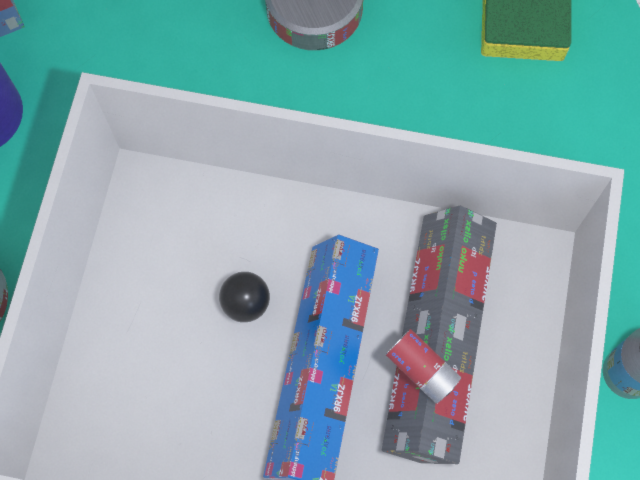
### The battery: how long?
5.1 cm

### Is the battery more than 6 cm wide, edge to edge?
no

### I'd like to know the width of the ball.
3.8 cm

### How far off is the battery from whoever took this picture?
72.7 cm

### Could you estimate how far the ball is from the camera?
79.2 cm

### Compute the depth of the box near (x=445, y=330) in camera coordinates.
76.6 cm

